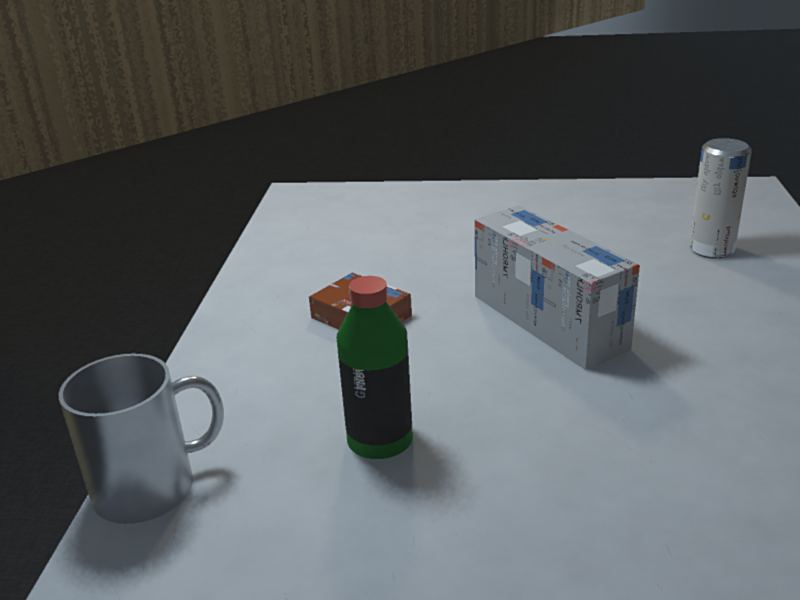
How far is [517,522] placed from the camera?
0.649 metres

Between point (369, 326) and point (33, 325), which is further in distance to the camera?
point (33, 325)

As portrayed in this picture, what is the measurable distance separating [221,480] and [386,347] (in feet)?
0.603

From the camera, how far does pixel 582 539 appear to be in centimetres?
63.1

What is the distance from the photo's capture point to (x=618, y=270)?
0.791 metres

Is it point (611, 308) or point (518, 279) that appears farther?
point (518, 279)

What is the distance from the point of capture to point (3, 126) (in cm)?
333.7

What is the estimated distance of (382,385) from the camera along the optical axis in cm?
68.5

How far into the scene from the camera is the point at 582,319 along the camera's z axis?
800 mm

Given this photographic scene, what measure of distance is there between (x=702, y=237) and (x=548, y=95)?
3.193m

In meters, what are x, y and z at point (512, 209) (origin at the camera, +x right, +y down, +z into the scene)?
(0.123, -0.099, 0.926)

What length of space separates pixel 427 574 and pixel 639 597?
0.148 meters

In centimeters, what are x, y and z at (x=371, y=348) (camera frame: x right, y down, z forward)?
(-2.3, 3.8, 66.9)

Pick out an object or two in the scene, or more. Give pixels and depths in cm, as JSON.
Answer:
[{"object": "bottle", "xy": [374, 373], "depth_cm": 67.8}, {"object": "box", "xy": [556, 285], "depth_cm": 81.9}]

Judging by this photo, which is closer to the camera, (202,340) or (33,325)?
(202,340)

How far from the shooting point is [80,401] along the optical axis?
26.60 inches

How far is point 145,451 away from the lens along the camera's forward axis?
64.3cm

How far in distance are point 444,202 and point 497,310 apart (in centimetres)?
31.4
